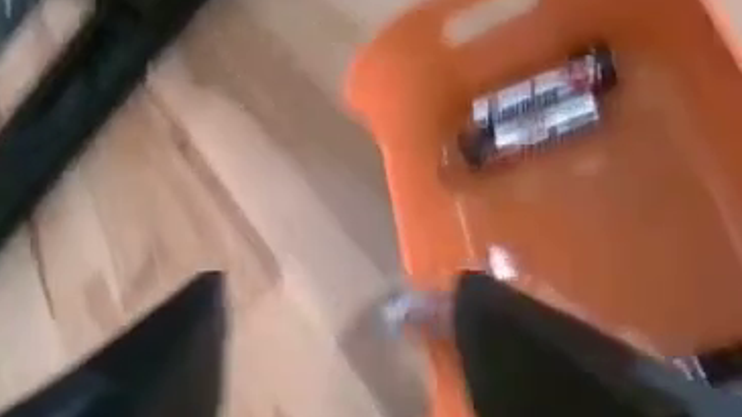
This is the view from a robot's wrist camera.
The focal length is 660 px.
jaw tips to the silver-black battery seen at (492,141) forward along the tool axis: 13.1 cm
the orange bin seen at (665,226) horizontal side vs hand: right
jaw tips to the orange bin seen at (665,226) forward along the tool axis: 9.1 cm
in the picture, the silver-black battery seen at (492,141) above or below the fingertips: above
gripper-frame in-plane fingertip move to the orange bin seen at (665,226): right 10.7 cm, then down 2.7 cm
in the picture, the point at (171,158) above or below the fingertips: above
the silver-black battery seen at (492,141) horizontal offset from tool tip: right 6.3 cm
